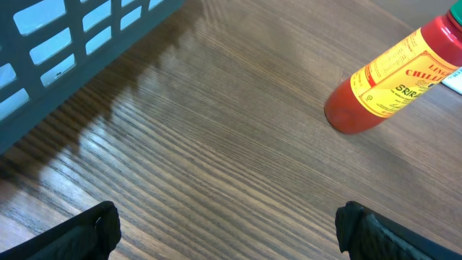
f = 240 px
> Give the horizontal offset in the image from the fingertips to the bottle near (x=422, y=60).
For the bottle: 0.158 meters right.
> In the camera's picture, would you move the gripper up or down to point at the bottle?
Up.
